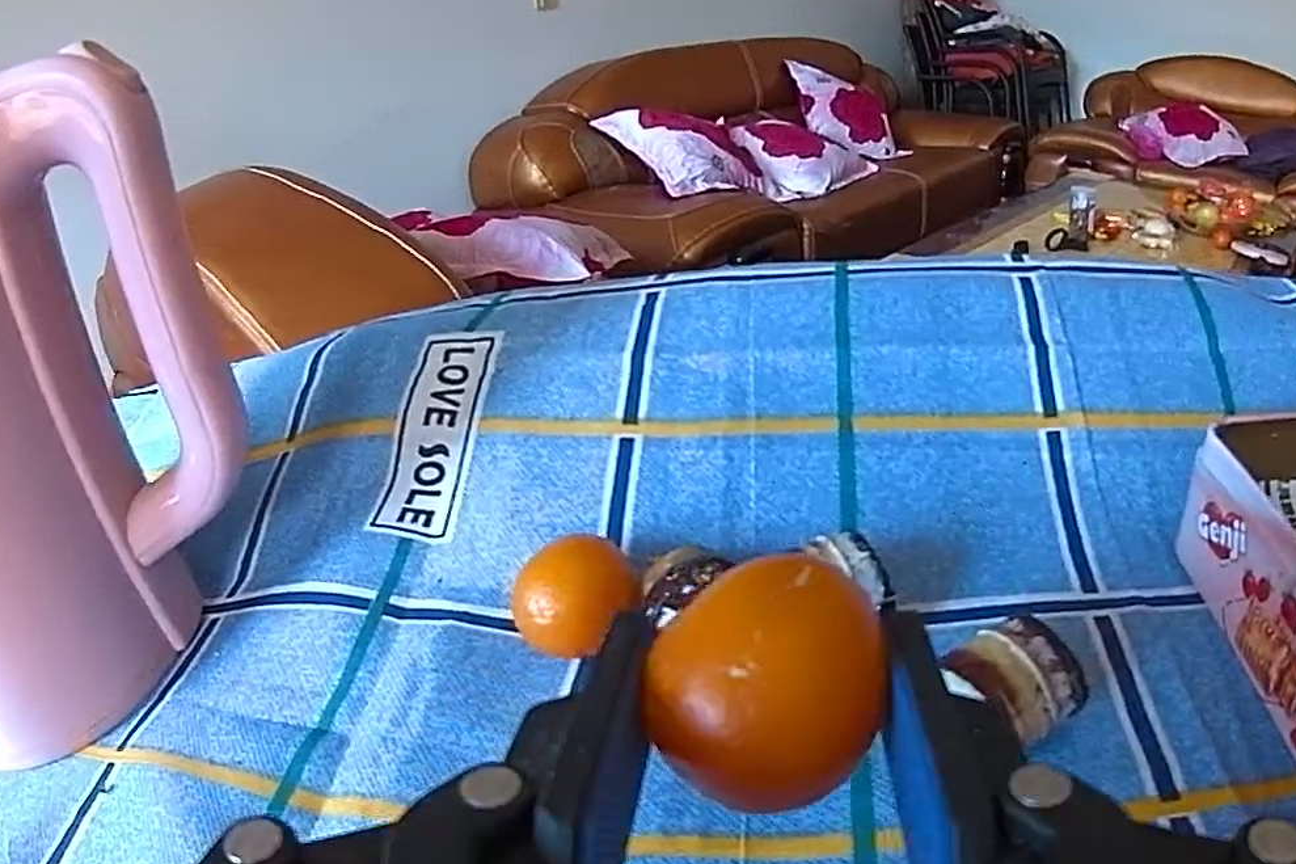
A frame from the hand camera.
the orange at pixel (769, 681) width estimate: 3.5cm
the orange at pixel (769, 681) depth: 9.7cm
